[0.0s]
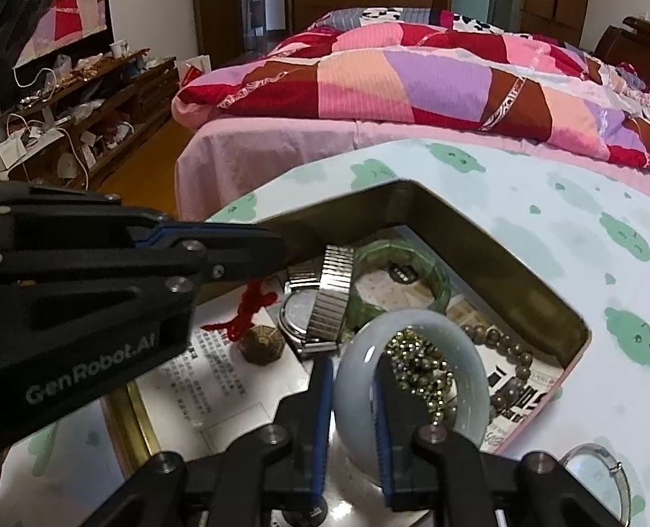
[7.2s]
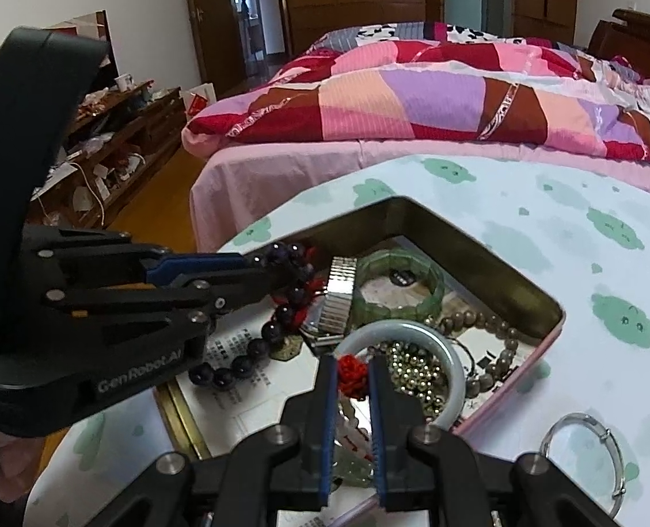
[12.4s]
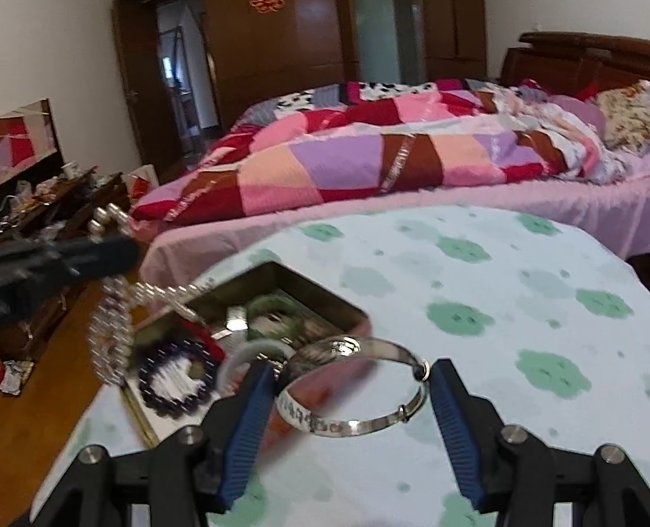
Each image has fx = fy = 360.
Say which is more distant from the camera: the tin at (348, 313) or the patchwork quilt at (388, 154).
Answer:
the patchwork quilt
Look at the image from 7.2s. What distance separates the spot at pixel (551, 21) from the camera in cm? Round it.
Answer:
211 cm
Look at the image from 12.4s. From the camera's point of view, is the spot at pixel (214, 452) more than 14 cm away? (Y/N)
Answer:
N
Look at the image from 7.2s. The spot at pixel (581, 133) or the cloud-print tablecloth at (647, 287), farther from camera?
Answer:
the spot at pixel (581, 133)
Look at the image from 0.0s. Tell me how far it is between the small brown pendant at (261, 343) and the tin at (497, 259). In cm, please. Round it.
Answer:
13 cm
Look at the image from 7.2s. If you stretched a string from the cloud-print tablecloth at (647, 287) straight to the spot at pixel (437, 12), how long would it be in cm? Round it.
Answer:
300 cm
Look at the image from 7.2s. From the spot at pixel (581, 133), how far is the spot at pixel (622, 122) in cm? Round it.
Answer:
23 cm
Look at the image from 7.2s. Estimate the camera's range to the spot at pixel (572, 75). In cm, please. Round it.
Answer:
87 cm
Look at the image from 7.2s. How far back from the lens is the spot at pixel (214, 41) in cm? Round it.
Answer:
292 cm
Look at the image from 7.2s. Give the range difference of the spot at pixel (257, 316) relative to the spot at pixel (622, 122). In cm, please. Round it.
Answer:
-48 cm
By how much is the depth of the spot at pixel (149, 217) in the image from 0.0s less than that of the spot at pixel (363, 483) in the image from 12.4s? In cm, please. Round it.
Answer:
8 cm
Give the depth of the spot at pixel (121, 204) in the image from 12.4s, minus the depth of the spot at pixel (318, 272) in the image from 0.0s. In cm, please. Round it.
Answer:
194 cm
